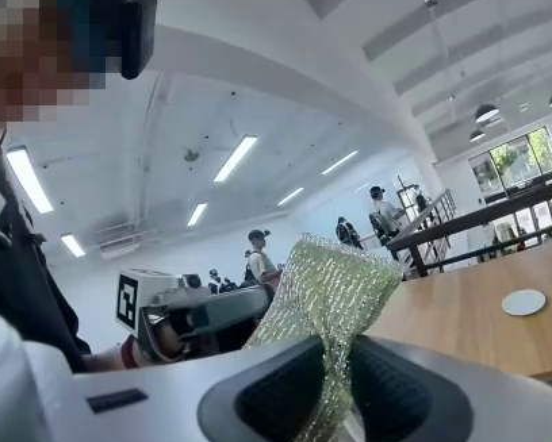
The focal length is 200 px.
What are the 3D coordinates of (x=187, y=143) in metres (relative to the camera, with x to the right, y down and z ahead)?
(-1.540, -1.288, 3.450)

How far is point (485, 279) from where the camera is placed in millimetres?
552

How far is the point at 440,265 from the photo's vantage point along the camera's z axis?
0.933 metres

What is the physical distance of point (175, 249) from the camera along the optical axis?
5401 millimetres

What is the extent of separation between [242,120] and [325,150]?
298.2 centimetres

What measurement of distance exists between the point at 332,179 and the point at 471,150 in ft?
16.050

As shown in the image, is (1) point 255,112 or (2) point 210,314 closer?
(2) point 210,314

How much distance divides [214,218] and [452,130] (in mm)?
8145

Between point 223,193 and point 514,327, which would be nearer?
point 514,327

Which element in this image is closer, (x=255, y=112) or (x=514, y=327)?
(x=514, y=327)

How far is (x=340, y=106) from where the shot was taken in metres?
1.462

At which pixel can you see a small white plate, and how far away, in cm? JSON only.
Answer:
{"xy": [522, 302], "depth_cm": 30.3}

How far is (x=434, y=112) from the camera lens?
13.654ft

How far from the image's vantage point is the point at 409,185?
4.542 meters

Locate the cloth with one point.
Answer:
(328, 299)

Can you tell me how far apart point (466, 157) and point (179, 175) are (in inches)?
325.38

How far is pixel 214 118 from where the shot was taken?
311.6 cm

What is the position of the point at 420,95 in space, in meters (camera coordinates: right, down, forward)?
(3.110, -3.082, 3.546)

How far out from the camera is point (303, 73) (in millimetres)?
1075
